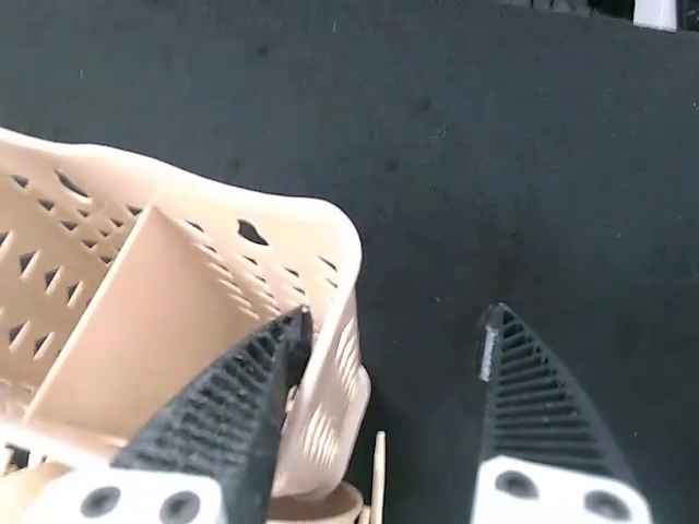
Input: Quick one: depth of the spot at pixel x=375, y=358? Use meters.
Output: It's about 0.274 meters away.
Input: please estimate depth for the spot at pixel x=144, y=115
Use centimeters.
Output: It's about 31.9 centimeters away.
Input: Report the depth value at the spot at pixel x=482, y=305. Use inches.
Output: It's 11.0 inches away.
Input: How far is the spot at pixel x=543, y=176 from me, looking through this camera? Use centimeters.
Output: 29.7 centimeters, roughly.
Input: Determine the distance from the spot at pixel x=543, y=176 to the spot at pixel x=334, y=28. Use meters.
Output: About 0.165 meters apart.
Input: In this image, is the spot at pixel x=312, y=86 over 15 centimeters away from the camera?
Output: yes
